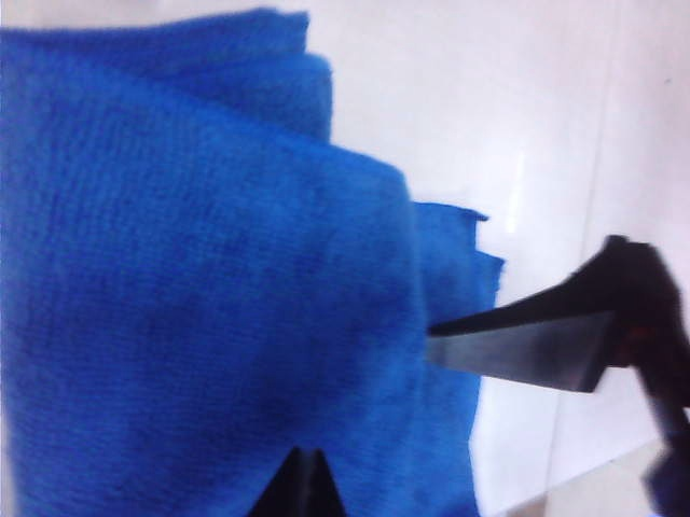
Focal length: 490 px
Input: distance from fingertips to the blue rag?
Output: 5.6 centimetres
